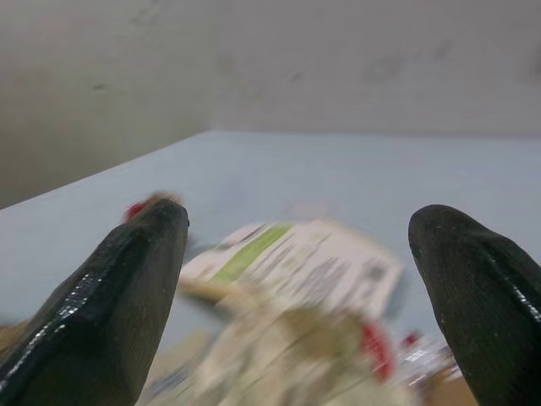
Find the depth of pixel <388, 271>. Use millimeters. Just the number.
254
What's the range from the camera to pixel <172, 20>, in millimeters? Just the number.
831
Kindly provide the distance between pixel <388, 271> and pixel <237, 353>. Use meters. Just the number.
0.138
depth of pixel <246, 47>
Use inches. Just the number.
32.5
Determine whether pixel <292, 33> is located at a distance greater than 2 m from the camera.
No
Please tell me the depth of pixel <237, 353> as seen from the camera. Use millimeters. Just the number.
166
